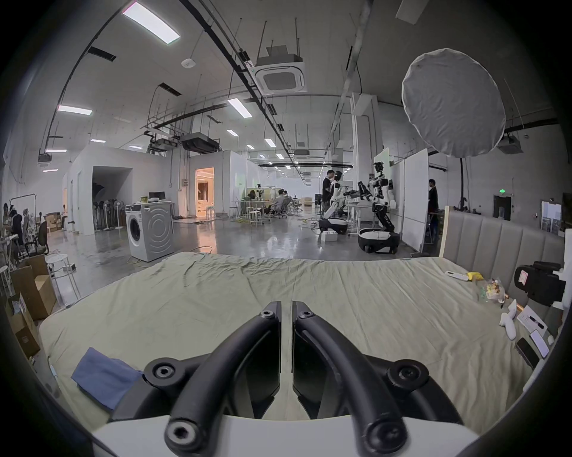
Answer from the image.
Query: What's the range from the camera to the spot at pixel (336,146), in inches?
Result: 266.8 inches.
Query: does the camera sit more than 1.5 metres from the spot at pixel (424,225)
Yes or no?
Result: Yes.
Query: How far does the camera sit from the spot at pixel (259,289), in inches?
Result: 26.1 inches.
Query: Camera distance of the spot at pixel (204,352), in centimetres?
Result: 32.4 centimetres.
